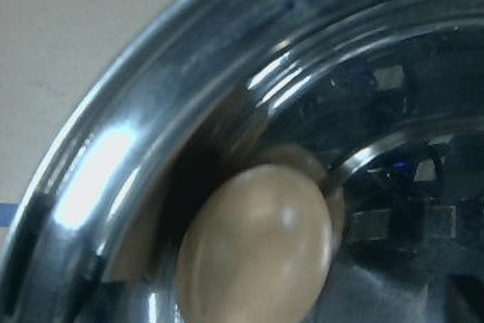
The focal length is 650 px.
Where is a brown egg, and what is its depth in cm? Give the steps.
Pixel: (253, 257)
Edge pixels: (188, 231), (319, 289)
Size in pixels = √((319 − 188)² + (289 − 231)²) = 143 px
Real size ≈ 4.4 cm
Distance = focal length × real size / size in pixels = 650 × 4.4 / 143 = 20.0 cm
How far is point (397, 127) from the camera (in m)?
0.202
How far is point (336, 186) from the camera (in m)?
0.209
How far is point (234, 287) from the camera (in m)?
0.189
